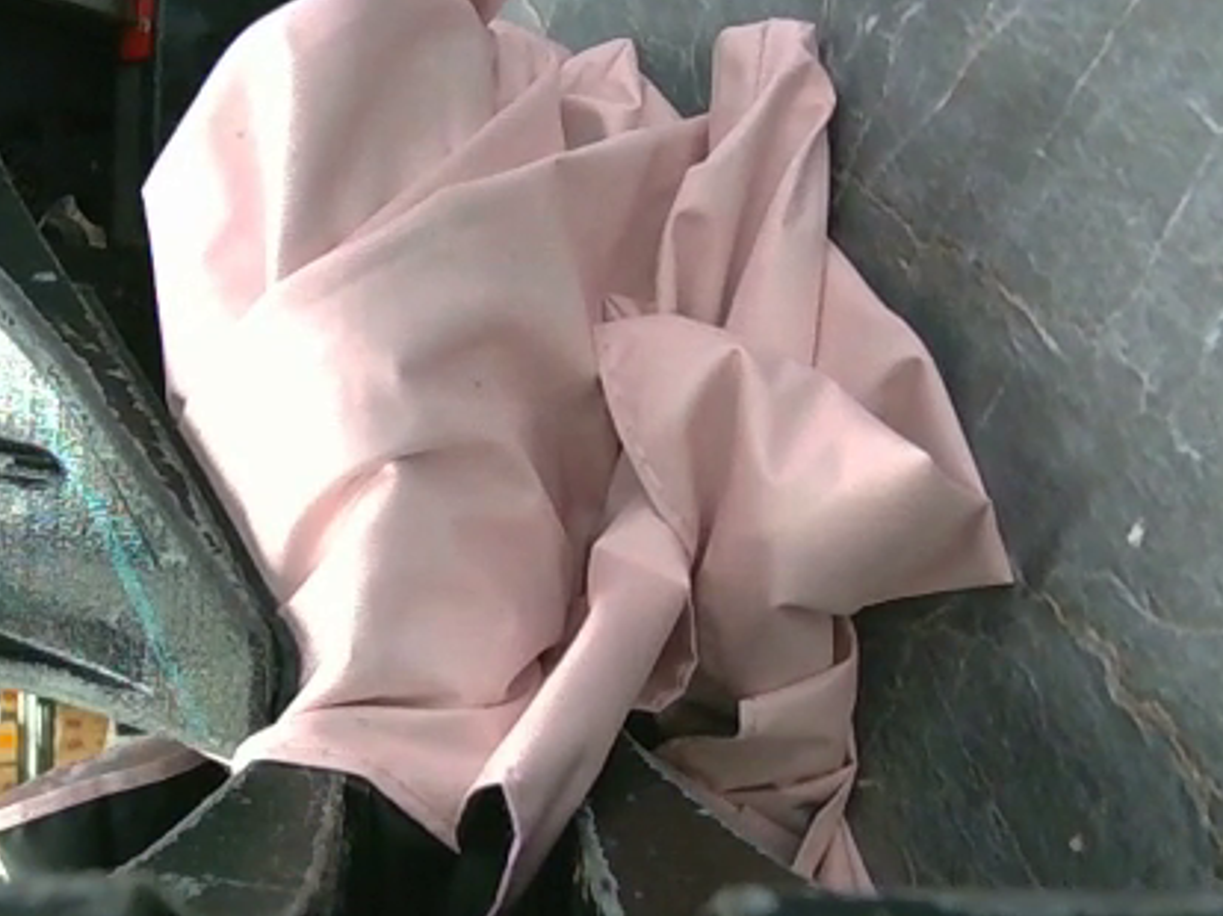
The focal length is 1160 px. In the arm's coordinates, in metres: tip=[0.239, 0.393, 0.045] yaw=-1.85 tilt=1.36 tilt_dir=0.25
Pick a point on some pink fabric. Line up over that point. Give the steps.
Pink fabric: pixel (574, 441)
Where the gripper would land: (463, 663)
Offset right in the picture ≈ 0.031 m
Offset up in the picture ≈ 0.023 m
Picture right, in the arm's axes = (cos(yaw), sin(yaw)) = (cos(-1.85), sin(-1.85)) = (-0.276, -0.961)
Picture up, in the arm's axes = (-sin(yaw), cos(yaw)) = (0.961, -0.276)
Move = offset right · picture right + offset up · picture up = 0.031 · (-0.276, -0.961) + 0.023 · (0.961, -0.276) = (0.014, -0.036) m
Target = tip + move = (0.239, 0.393) + (0.014, -0.036) = (0.253, 0.357) m
Distance to move = √(0.014² + (-0.036)²) = 0.039 m
Already lined up (within 0.02 m)? 0.039 ≥ 0.02, so no
